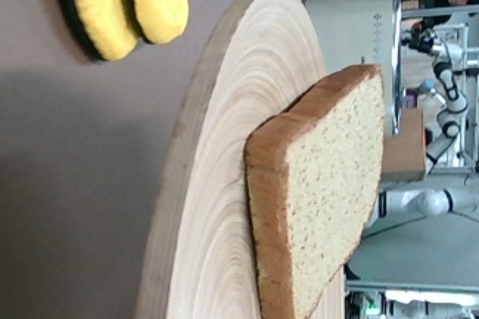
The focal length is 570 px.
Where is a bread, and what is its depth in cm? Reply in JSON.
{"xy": [316, 154], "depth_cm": 25.7}
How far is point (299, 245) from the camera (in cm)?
26.9
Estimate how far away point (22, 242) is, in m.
0.276
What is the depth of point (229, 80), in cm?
19.9
